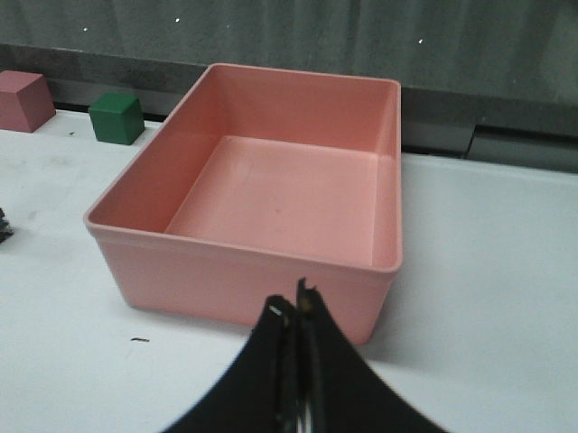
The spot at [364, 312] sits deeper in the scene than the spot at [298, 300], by 22.9 cm.
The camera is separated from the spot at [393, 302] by 41.5 cm.
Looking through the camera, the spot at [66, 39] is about 63.3 cm away.
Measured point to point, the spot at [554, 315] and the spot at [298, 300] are 38.7 cm apart.
